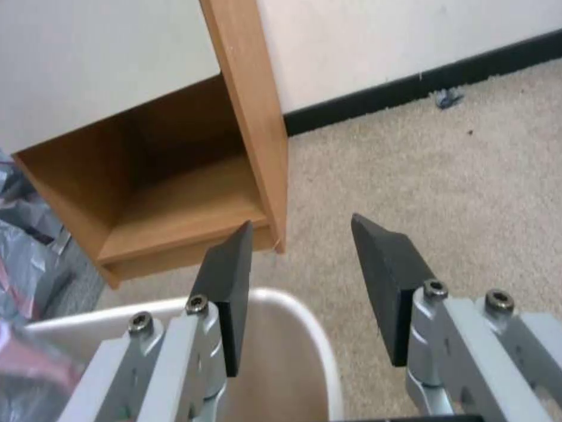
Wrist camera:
(1) Estimate the distance that separates the spot at 511,259 and the spot at 399,79. Measure in cm. Answer in a sentence.
Solution: The segment joining the spot at 511,259 and the spot at 399,79 has a length of 42.5 centimetres.
(2) Checking: how far is the spot at 488,101 from my camera right now in cm? Answer in a sentence.
Solution: The distance from the camera to the spot at 488,101 is 72.0 centimetres.
(3) Depth to the spot at 183,265, please. Measure in cm. Answer in a sentence.
Solution: Measured from the camera, the spot at 183,265 is 63.8 centimetres away.
(4) Using depth, how far is the spot at 488,101 from the spot at 427,117 in cm? Answer in a sentence.
Solution: As the crow flies, the spot at 488,101 to the spot at 427,117 is 14.9 centimetres.
(5) Depth reading at the spot at 399,79 in cm? Answer in a sentence.
Solution: The estimated depth of the spot at 399,79 from the camera is 74.7 centimetres.
